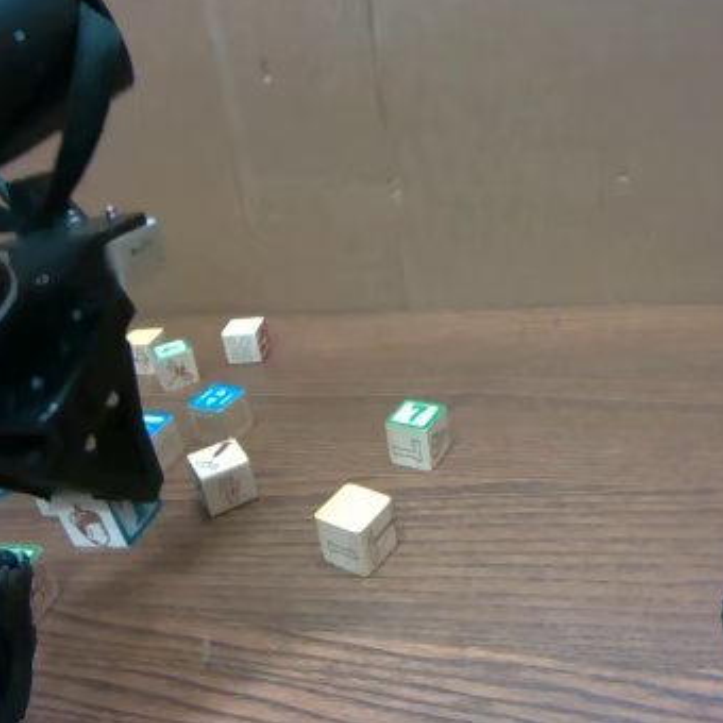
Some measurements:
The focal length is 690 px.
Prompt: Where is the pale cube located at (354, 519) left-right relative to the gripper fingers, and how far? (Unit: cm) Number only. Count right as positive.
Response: -2.3

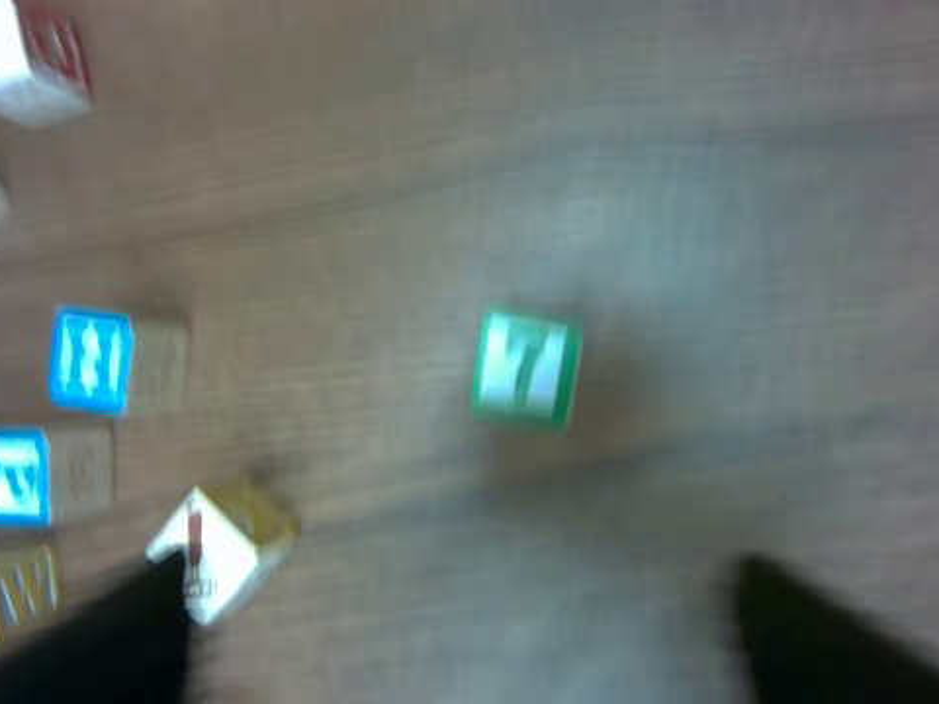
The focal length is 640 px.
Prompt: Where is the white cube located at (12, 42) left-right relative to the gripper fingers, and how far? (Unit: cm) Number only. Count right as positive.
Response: -16.5

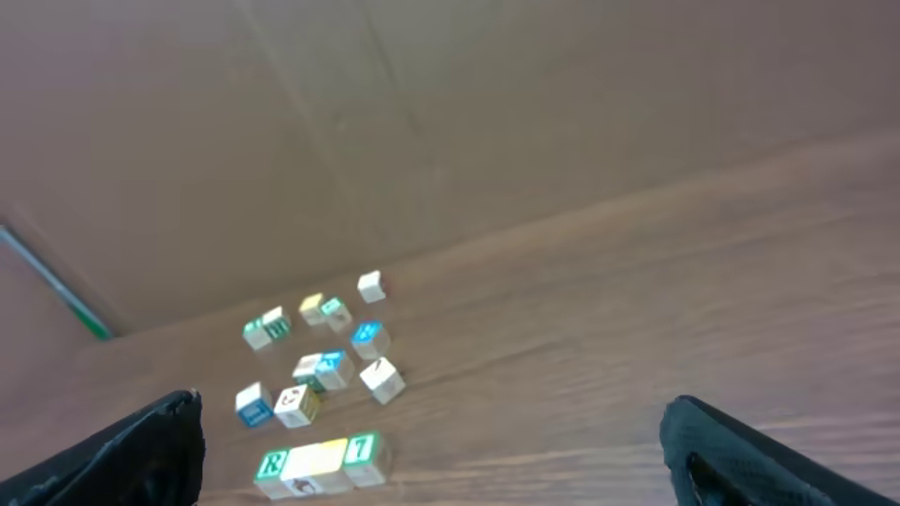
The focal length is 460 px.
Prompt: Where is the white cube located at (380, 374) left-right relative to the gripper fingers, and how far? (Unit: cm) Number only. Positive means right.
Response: -6.8

